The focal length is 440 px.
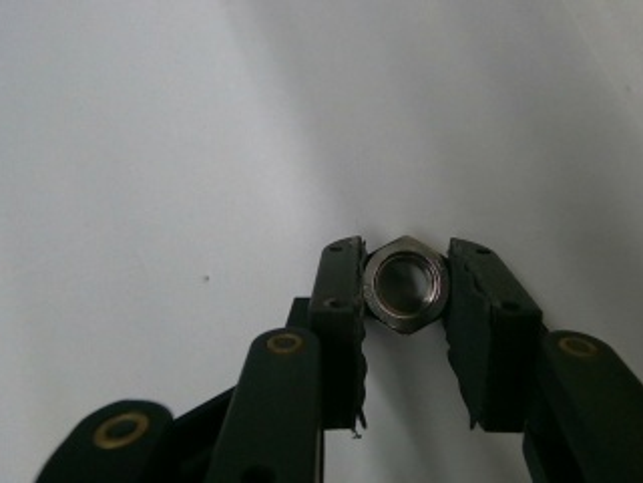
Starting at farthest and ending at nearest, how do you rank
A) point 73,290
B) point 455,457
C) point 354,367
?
1. point 73,290
2. point 455,457
3. point 354,367

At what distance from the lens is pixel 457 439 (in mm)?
101

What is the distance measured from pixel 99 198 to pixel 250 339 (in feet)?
0.20

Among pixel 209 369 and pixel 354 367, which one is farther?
pixel 209 369

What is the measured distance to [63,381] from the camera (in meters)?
0.12

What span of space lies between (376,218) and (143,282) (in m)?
0.07

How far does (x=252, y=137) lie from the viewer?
125mm

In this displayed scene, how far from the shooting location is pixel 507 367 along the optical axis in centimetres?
7.0

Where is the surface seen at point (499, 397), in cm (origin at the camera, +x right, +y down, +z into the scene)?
(3.1, 2.7, 7.2)

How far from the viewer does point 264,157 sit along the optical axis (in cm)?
12.3

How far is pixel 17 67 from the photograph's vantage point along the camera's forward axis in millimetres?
143

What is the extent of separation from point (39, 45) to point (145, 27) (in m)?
0.04

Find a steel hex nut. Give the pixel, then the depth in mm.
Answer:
(404, 282), 92 mm

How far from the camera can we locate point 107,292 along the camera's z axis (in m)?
0.12

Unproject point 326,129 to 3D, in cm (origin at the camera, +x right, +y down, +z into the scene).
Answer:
(0.2, -3.1, 12.2)

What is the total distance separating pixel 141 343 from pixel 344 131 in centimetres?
7.8

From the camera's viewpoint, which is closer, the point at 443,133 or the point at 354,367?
the point at 354,367

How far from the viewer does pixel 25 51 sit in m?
0.14
